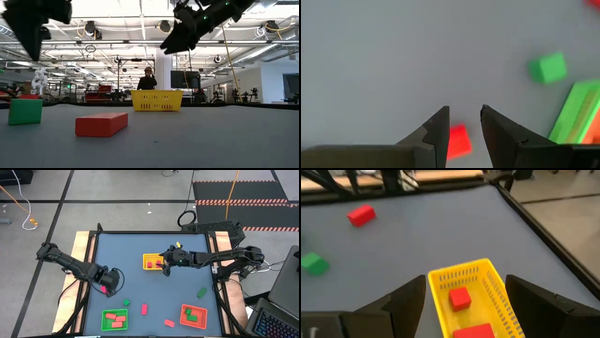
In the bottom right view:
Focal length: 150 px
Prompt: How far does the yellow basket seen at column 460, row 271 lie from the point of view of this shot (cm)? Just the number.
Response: 26.0

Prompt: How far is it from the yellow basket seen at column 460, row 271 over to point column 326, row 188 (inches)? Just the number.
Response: 17.7

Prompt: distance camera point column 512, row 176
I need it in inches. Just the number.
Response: 21.7

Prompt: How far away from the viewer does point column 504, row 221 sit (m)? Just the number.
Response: 0.426

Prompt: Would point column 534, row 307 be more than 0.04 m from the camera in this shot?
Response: Yes

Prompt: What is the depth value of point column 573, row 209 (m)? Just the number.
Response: 2.052

